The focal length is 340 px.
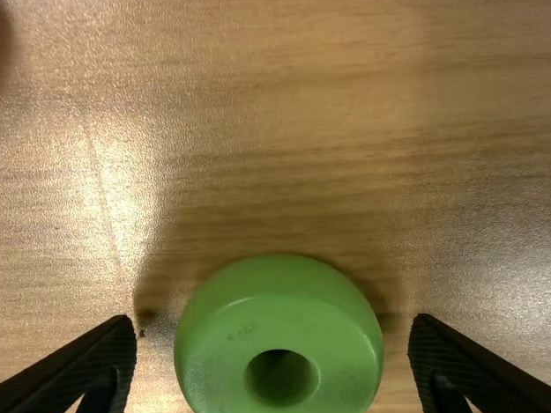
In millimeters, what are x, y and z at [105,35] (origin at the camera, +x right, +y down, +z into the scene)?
(-38, -39, 76)

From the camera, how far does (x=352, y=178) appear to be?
0.284ft

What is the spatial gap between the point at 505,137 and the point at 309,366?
0.242 ft

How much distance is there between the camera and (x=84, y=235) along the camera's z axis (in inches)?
3.60

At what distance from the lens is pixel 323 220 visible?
3.55 inches

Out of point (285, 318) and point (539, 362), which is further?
point (539, 362)

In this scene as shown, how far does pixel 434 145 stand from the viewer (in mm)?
84

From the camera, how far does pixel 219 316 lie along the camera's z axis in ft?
0.250

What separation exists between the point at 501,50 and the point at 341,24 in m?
0.037

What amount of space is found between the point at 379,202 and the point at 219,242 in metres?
0.043

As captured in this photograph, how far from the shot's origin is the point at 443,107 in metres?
0.081

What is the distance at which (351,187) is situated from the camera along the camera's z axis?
87mm

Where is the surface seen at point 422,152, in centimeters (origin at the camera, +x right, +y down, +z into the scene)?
(3.6, -1.3, 8.4)

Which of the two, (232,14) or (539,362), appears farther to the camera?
(539,362)

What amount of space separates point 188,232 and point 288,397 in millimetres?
50

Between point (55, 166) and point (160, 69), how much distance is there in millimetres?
37

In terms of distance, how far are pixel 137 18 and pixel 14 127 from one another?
0.041 metres

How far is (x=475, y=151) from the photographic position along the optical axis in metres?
0.084

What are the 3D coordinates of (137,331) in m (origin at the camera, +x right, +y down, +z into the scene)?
(-0.041, 0.038, 0.101)

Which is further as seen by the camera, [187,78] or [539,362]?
[539,362]

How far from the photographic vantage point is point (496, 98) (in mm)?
80
